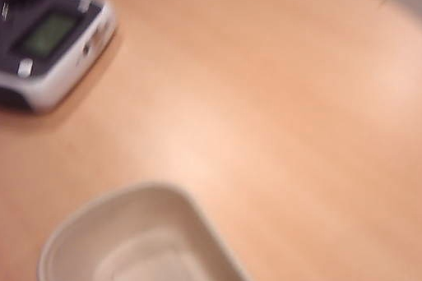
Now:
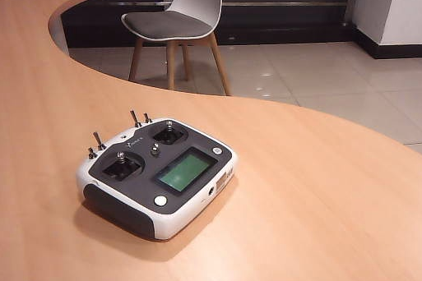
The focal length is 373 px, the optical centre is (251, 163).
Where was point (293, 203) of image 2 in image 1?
[185, 46]
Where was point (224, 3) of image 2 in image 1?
out of view
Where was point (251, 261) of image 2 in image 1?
[145, 112]
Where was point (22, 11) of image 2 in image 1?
out of view
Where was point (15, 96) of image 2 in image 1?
out of view
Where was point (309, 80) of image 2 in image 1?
out of view
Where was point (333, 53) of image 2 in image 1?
out of view
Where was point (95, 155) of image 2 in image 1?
out of view
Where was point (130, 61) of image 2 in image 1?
out of view
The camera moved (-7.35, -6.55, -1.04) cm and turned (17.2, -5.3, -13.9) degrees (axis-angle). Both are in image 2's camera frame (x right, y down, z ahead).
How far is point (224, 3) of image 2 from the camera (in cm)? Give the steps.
Match in image 1: out of view, so can't triangulate
Estimated depth ≈ 305.4 cm
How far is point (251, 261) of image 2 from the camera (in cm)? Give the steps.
Match in image 1: (145, 112)
Lens distortion: small
Corrected for the turn = (145, 112) rotated by (-17.2, 5.3, 13.9) degrees = (183, 204)
Shift in x = 183 − 251 = -68 px
Pixels from centre = 183 − 251 = -68 px
Depth = (focal length × move right − pixels from centre × move ahead) / shift = (373 × (-7.35) − (-68) × (-1.04)) / (-68) = (-2741.55 − 70.72) / (-68) = -2812.27 / (-68) = 41.4 cm
